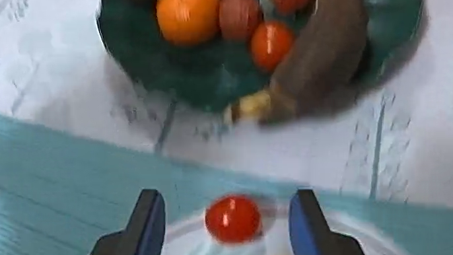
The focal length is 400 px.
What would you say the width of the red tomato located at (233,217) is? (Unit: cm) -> I'd put it at 2.7 centimetres.
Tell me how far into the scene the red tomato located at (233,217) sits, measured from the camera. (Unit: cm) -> Roughly 18.9 centimetres from the viewpoint.
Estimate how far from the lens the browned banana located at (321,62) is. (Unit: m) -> Somewhere near 0.200 metres.
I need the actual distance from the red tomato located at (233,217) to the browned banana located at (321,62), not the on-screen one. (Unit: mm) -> About 89 millimetres.
